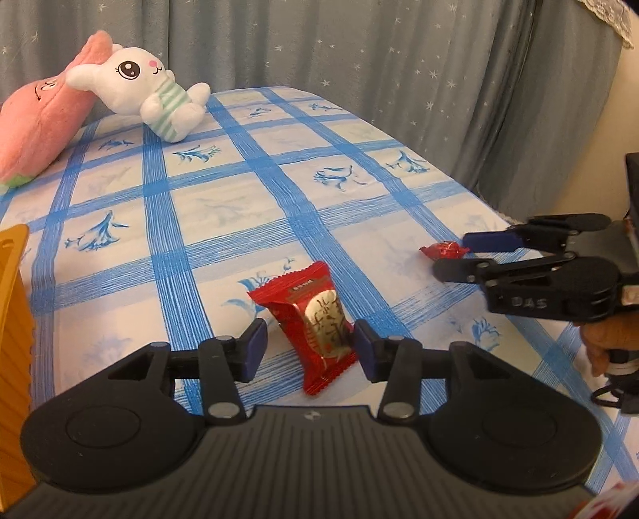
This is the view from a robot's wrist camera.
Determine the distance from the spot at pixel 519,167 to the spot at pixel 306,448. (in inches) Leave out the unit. 47.9
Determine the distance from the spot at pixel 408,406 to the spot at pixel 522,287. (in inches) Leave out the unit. 5.2
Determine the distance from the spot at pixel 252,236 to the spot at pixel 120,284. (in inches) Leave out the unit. 4.4
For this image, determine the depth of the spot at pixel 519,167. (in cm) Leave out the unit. 90.1
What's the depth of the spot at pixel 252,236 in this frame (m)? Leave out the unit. 0.236
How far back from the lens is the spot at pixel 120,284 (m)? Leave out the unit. 0.186
